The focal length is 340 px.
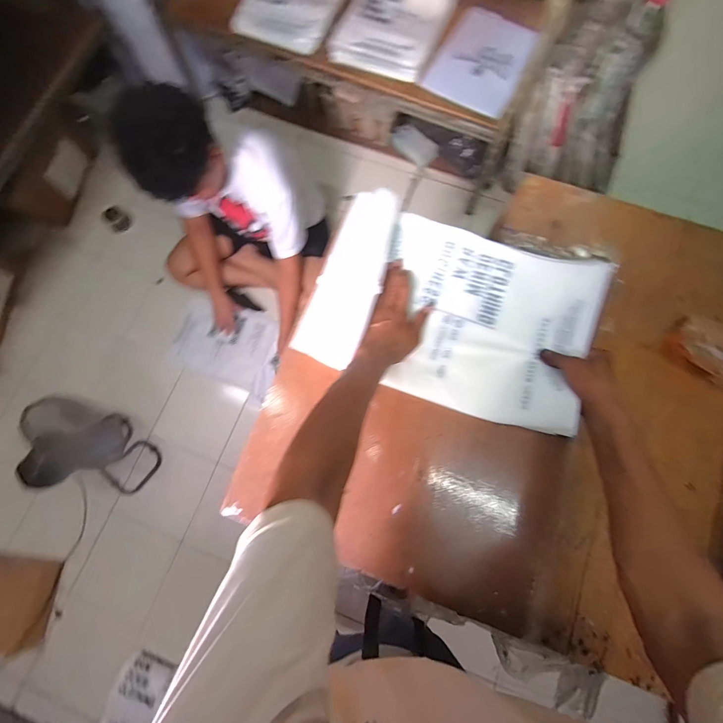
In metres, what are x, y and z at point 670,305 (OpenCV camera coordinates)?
(0.529, -0.096, 0.584)

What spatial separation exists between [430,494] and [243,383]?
100.8cm

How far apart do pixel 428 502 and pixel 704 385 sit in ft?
1.50

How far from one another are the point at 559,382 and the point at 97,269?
5.812 ft

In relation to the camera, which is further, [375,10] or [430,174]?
[430,174]

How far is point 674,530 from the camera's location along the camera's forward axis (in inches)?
13.38

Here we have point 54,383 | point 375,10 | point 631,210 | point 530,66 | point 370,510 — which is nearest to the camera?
point 370,510

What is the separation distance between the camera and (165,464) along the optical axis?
1.26m

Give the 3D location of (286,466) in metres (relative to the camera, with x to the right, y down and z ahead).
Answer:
(-0.072, 0.102, 0.329)

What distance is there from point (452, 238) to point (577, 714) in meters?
0.83

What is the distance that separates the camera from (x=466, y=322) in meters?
0.56

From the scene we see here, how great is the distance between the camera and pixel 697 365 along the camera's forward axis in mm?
523

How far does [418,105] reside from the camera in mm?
1152

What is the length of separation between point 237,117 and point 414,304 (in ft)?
4.94

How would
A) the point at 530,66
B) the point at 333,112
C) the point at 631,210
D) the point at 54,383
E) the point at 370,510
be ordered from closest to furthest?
the point at 370,510, the point at 631,210, the point at 530,66, the point at 54,383, the point at 333,112

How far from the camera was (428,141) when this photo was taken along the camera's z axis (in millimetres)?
1431

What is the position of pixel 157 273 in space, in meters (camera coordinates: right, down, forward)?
(-0.939, -0.406, 1.568)

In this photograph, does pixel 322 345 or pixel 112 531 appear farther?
pixel 112 531

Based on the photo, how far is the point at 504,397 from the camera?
508 millimetres

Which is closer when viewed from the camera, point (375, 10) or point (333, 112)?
point (375, 10)

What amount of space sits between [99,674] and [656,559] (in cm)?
157.6

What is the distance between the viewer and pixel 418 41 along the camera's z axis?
1.12 m

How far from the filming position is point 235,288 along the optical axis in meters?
1.37
